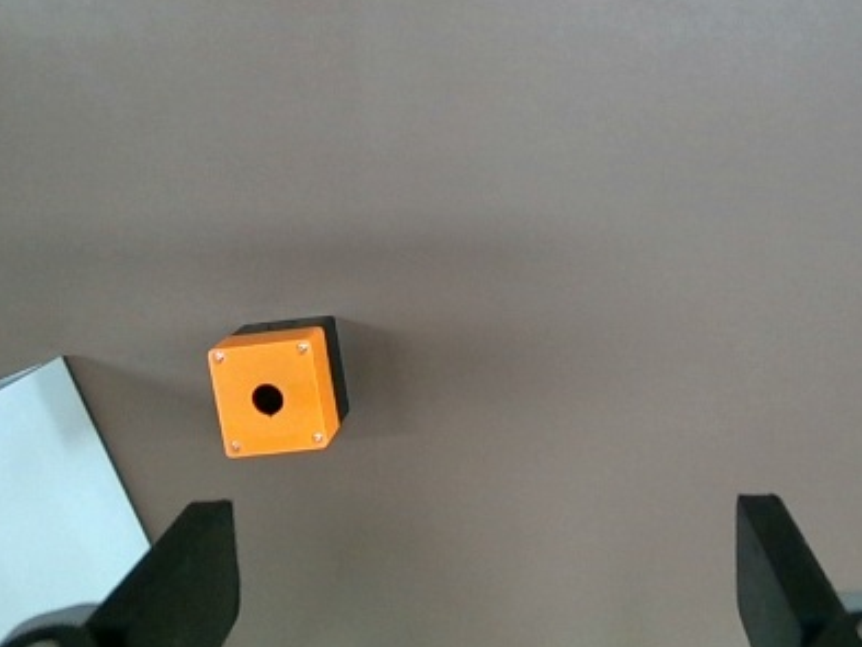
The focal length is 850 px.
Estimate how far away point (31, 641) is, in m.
0.10
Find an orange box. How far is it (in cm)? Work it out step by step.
Position in the image: (277, 373)
Edges: (270, 324), (288, 450)
Size in pixels = √((288 − 270)² + (450 − 324)²) = 127 px
Actual size ≈ 8.6 cm
Distance = focal length × actual size ÷ size in pixels = 850 × 8.6 ÷ 127 = 57.6 cm
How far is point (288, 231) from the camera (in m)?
0.62
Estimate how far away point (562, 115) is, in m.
0.60
